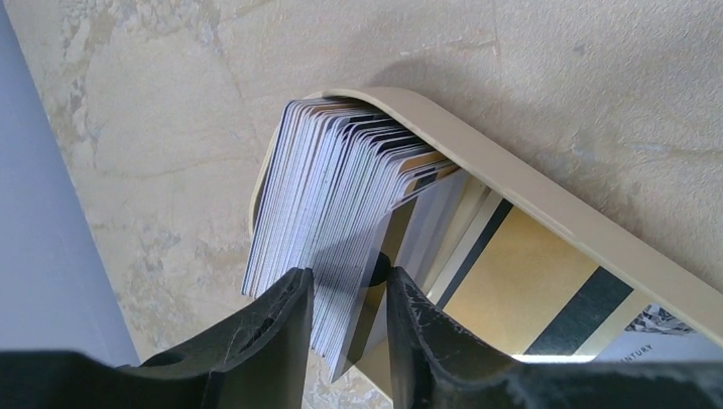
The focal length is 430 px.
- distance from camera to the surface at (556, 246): 0.154 m
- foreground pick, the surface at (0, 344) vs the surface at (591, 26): the surface at (591, 26)
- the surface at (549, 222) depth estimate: 0.115 m
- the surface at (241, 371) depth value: 0.065 m
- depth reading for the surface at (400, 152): 0.125 m
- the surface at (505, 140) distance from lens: 0.162 m
